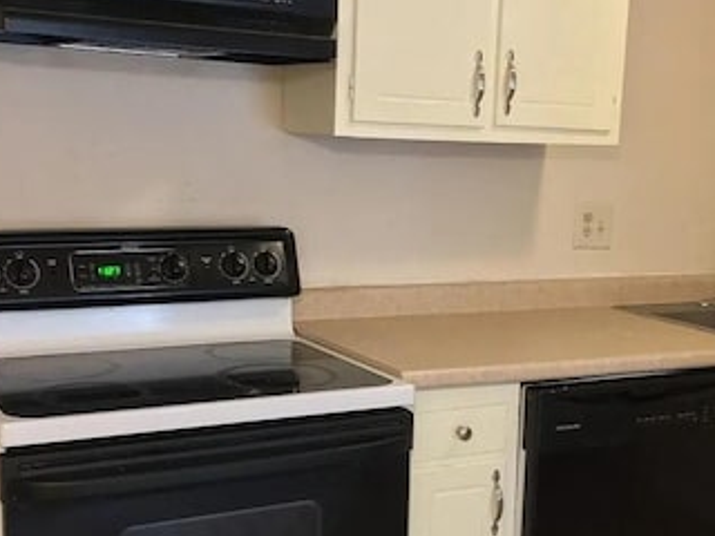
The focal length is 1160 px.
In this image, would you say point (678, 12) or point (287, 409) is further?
point (678, 12)

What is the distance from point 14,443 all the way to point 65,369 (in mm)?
403

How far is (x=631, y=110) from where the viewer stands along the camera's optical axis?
3.20 m

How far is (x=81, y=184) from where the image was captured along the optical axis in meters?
2.59

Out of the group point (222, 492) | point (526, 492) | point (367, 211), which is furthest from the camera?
point (367, 211)

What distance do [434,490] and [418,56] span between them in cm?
93

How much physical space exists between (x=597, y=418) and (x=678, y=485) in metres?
0.30

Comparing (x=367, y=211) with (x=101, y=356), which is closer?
(x=101, y=356)

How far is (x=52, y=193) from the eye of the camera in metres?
2.57

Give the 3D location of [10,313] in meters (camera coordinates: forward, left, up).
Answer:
(2.42, 0.71, -0.09)

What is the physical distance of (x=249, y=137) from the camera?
8.97 ft

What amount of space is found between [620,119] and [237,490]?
1490 mm

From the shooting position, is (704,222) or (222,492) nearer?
(222,492)

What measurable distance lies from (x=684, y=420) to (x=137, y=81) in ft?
4.73

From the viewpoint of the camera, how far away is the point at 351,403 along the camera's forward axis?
2.18 m

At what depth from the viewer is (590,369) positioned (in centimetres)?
245

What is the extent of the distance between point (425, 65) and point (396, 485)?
92cm

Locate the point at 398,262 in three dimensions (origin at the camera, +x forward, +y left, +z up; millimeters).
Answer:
(2942, -106, 14)

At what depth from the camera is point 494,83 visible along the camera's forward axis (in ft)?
8.64

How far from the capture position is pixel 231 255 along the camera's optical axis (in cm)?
265

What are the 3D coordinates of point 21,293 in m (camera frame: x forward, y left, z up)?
(2.43, 0.69, -0.05)

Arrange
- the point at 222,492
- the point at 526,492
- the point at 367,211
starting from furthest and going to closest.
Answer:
the point at 367,211 > the point at 526,492 > the point at 222,492

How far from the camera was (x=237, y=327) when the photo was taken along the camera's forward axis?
2.66m
